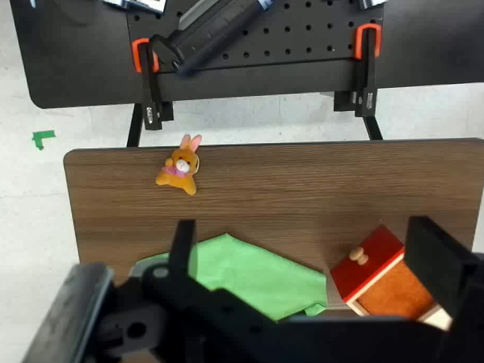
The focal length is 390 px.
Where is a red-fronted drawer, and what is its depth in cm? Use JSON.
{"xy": [374, 263], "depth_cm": 57.9}
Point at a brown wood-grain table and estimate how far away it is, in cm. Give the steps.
Location: (296, 184)
Endpoints: (73, 217), (480, 201)
Size in the image = sqrt((480 - 73)^2 + (217 - 201)^2) = 407 px
Actual size ≈ 64.5 cm
Depth = focal length * actual size / size in the image = 390 * 64.5 / 407 = 61.8 cm
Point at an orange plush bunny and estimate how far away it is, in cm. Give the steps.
Location: (180, 171)
Endpoints: (165, 161), (199, 165)
Size in the image = sqrt((199 - 165)^2 + (165 - 161)^2) = 34 px
Actual size ≈ 4.8 cm
Depth = focal length * actual size / size in the image = 390 * 4.8 / 34 = 55.1 cm
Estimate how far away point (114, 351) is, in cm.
10.9
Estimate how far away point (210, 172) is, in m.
0.57
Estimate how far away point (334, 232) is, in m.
0.63
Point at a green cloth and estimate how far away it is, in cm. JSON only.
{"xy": [259, 279], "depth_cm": 63.4}
